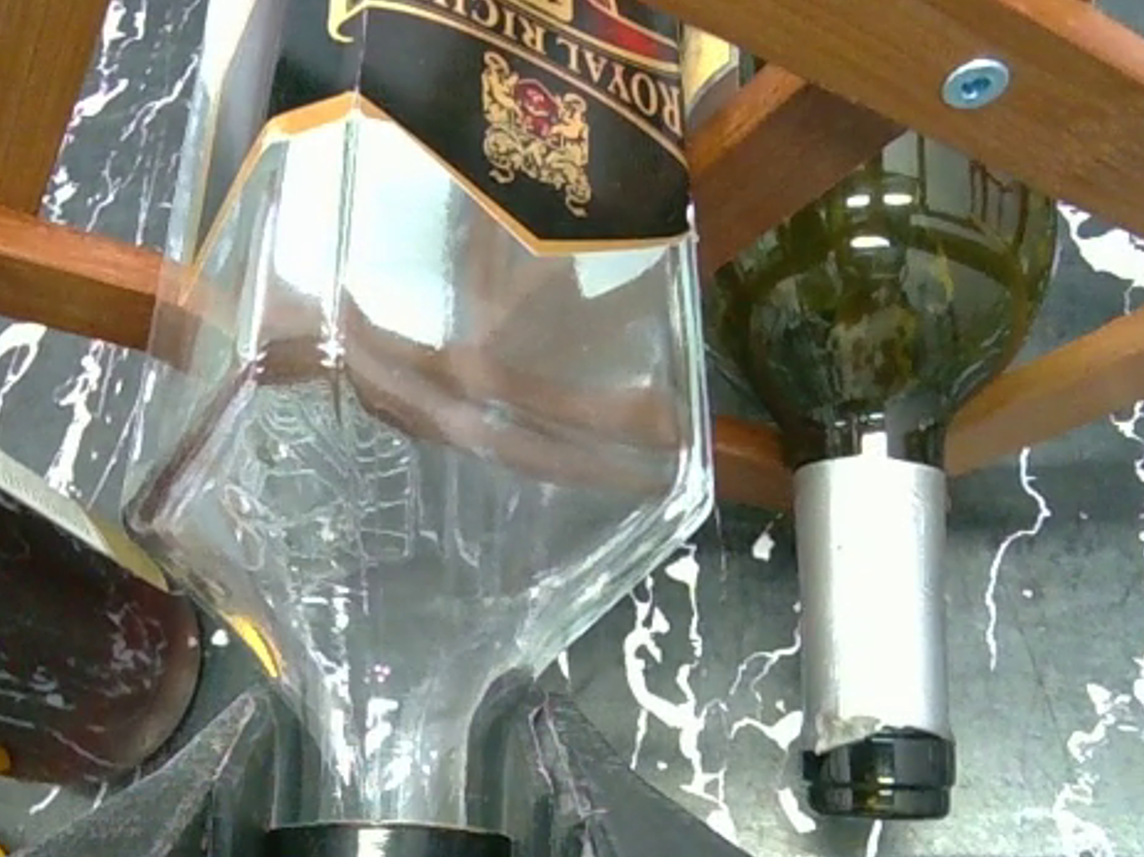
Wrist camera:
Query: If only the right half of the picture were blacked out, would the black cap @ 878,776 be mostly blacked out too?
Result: yes
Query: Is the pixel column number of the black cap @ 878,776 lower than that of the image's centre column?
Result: no
